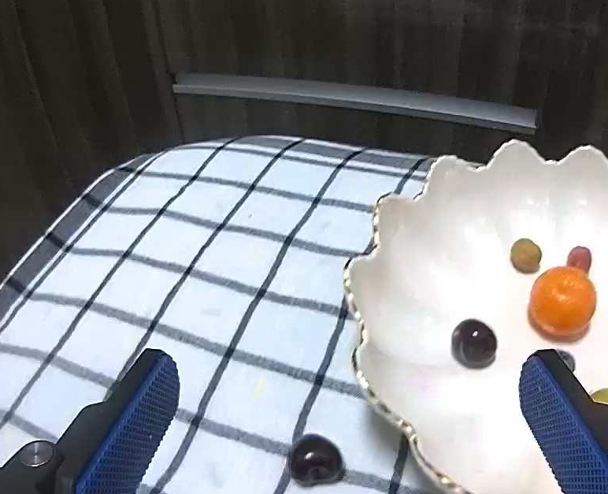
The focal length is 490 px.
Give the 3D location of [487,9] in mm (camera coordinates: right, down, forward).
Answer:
(229, -301, 529)

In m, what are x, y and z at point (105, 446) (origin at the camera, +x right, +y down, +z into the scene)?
(-0.037, 0.036, 0.078)

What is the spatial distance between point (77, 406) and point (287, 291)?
167 millimetres

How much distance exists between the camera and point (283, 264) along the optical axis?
0.361 m

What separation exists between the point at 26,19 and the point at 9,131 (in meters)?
0.234

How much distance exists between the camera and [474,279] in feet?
1.065

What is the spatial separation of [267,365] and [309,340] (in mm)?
33

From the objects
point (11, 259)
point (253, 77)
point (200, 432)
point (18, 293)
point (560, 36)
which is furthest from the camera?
point (11, 259)

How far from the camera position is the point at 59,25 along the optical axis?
2.541 ft

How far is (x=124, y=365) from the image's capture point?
304 mm

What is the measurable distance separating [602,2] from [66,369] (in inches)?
26.48

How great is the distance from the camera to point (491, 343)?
0.869 feet

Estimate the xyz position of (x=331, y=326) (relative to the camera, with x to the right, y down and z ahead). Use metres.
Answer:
(0.018, 0.053, 0.318)

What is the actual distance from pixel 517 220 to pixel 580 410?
0.284m

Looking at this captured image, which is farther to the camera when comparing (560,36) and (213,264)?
(560,36)

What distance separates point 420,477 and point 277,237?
0.212 meters

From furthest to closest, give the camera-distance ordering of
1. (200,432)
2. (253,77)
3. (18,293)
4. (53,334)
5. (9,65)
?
(9,65)
(253,77)
(18,293)
(53,334)
(200,432)

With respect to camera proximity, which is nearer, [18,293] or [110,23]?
[18,293]

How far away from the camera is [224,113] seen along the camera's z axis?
78.7cm

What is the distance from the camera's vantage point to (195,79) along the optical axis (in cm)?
76.7

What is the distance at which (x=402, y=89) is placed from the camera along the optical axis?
0.654 m

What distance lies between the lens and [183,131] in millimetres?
849

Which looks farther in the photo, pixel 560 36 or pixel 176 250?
pixel 560 36
